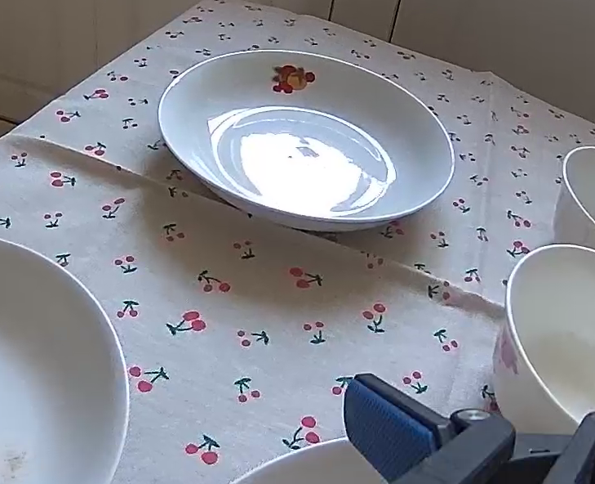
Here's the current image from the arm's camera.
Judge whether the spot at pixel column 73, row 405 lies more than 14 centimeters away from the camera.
yes
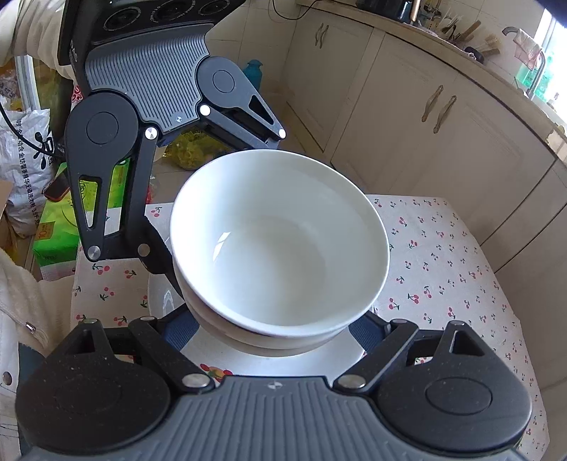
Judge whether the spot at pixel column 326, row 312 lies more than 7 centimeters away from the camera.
yes
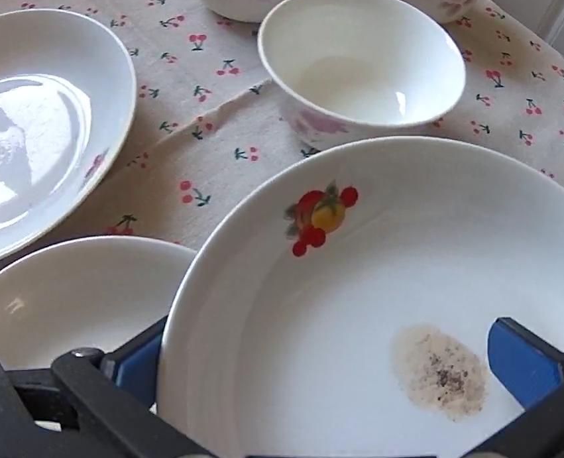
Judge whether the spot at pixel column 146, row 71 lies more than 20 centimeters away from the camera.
yes
